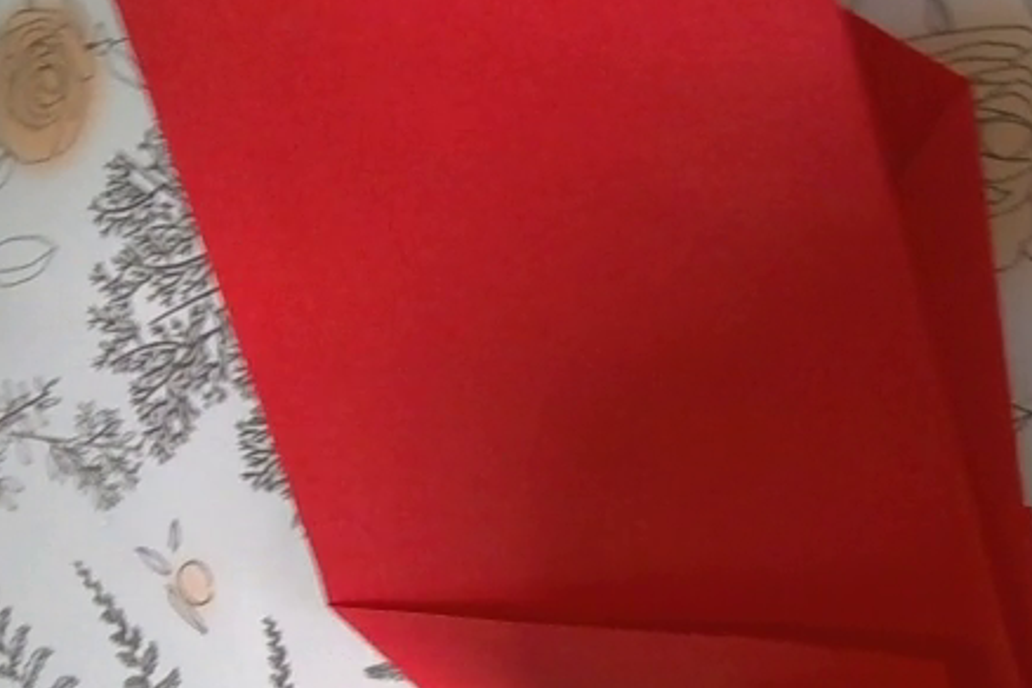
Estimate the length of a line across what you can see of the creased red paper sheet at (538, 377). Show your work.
True size ≈ 9.1 cm
Edges: (289, 467), (981, 220)
Apparent size = √((981 − 289)² + (467 − 220)²) = 735 px
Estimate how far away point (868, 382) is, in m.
0.08
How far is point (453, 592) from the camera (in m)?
0.12
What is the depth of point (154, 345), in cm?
15.0
